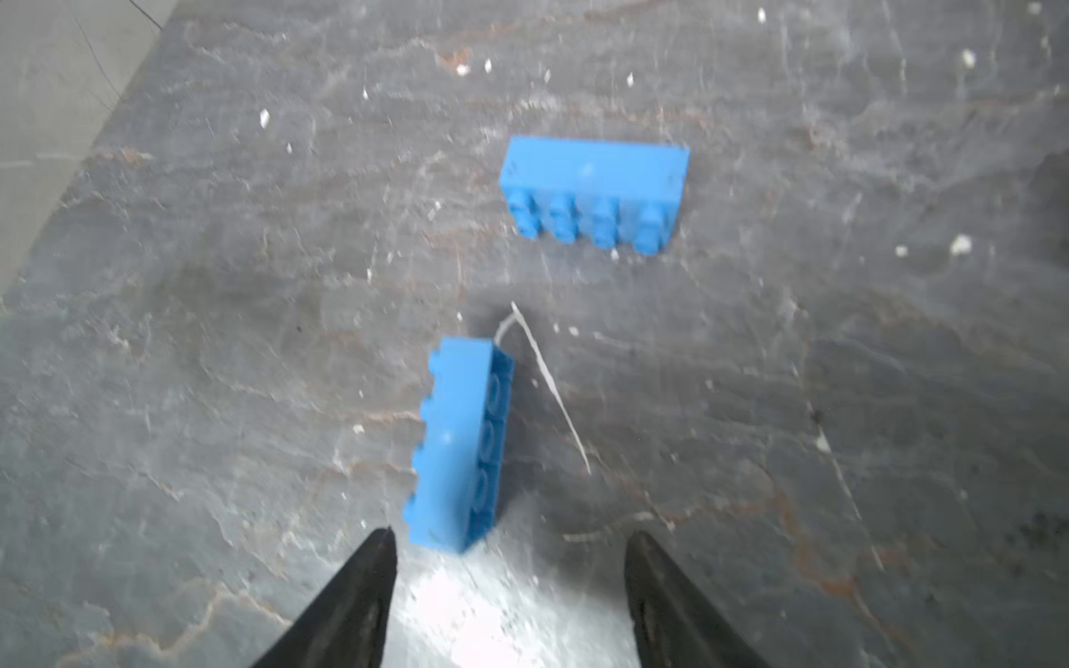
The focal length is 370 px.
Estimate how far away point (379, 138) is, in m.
0.201
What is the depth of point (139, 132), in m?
0.260
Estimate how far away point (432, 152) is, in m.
0.190
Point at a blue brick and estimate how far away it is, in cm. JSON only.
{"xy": [603, 191], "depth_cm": 12.7}
